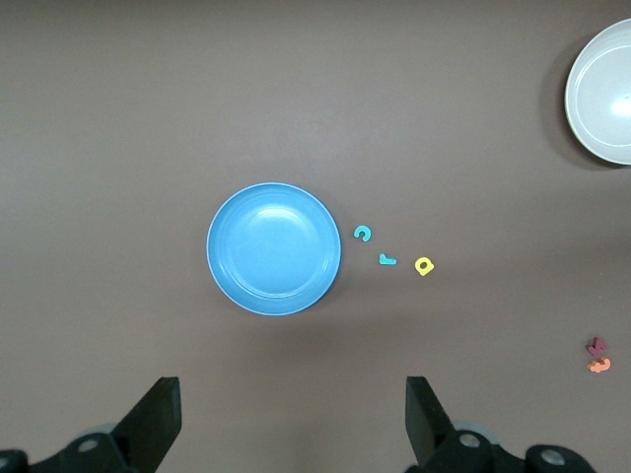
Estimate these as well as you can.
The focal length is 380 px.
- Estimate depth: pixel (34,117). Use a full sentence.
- The camera is separated from pixel (34,117) by 576 millimeters.
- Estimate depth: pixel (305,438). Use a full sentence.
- The camera is separated from pixel (305,438) by 621 millimeters.
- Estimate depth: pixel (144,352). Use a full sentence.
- The camera is separated from pixel (144,352) by 613 millimeters.
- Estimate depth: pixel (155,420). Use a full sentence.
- The camera is separated from pixel (155,420) by 127 millimeters.
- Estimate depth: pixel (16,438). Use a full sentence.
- The camera is separated from pixel (16,438) by 637 millimeters.
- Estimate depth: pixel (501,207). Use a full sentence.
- The camera is separated from pixel (501,207) by 570 millimeters.
